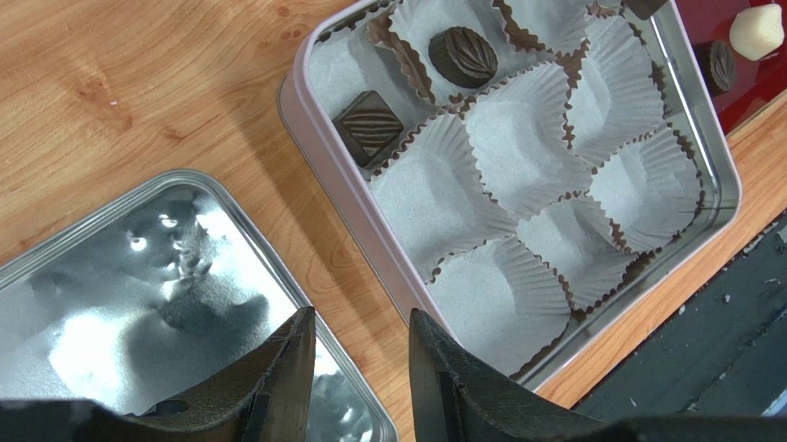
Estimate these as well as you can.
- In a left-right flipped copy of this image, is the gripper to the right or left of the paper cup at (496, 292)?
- Right
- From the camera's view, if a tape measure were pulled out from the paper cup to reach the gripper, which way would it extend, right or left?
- Left
